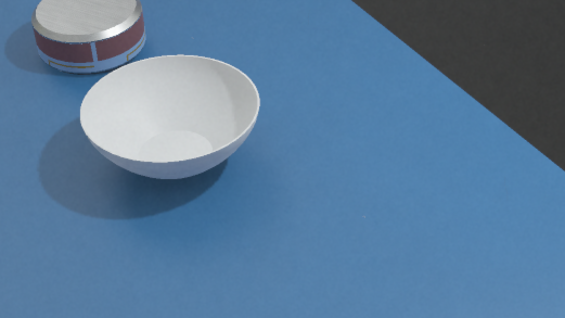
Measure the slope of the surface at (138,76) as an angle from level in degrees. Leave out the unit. 64
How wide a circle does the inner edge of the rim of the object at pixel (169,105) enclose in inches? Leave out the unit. 4.6
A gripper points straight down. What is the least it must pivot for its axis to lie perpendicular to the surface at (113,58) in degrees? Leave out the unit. 90
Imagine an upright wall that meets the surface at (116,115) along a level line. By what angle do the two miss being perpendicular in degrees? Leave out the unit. 48
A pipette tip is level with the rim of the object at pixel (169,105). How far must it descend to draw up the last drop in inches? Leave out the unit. 1.6
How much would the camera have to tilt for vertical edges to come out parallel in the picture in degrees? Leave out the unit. 39
